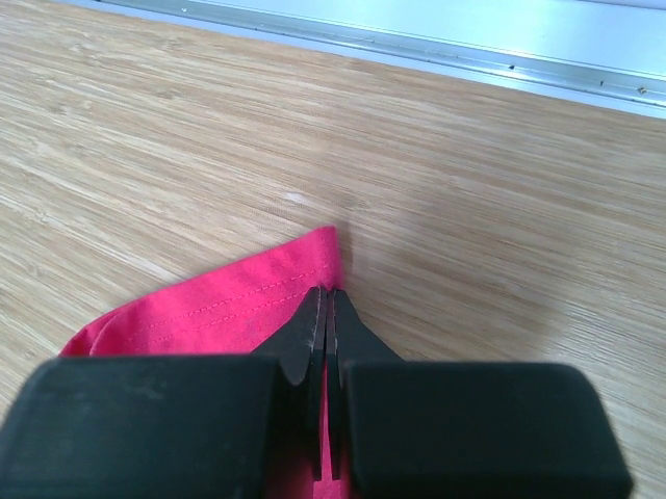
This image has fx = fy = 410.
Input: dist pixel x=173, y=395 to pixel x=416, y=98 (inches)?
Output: It comes to 5.3 in.
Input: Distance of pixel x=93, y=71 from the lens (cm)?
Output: It's 20.0 cm away.
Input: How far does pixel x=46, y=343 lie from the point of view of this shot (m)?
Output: About 0.212 m from the camera.
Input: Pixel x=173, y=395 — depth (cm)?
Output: The camera is 3.3 cm from pixel x=173, y=395.
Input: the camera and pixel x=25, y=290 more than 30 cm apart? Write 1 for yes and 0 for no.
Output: 0
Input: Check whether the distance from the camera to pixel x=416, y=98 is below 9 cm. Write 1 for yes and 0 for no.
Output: 0
